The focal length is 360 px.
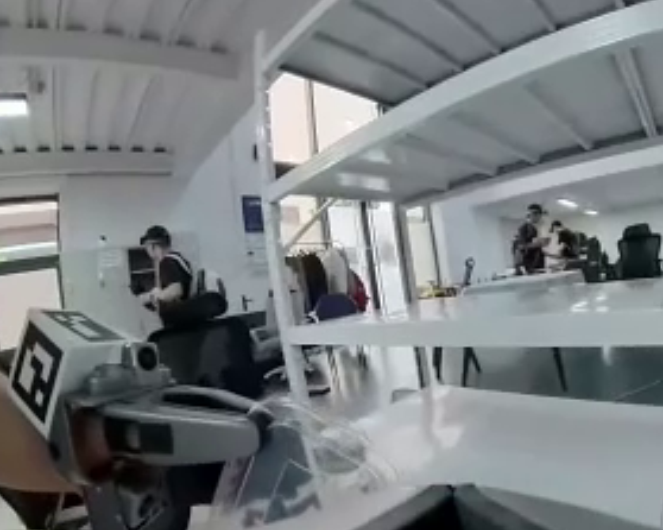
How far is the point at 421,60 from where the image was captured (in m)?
1.165

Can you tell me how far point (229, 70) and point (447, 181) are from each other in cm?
202.9

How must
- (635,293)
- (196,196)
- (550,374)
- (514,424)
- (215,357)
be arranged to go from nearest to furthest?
(635,293) < (514,424) < (215,357) < (550,374) < (196,196)

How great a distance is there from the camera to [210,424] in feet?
0.678

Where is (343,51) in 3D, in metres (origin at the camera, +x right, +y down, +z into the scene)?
(0.006, -0.680, 1.105)

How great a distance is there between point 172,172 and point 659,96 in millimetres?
4292

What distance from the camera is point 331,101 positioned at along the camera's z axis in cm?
484.3

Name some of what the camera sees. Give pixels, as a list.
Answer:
- clear plastic bag [279,455]

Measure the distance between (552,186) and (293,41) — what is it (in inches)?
220.28

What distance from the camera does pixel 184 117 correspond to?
11.172ft

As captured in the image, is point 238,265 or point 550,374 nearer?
point 550,374

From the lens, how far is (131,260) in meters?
3.420

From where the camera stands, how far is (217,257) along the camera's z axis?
419.8 centimetres

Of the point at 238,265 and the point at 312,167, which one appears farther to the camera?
the point at 238,265

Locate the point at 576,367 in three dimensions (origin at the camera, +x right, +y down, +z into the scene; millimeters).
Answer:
(1774, 744, 2149)

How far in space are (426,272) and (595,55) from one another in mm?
5691

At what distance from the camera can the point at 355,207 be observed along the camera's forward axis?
5165 millimetres

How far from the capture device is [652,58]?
0.386 m
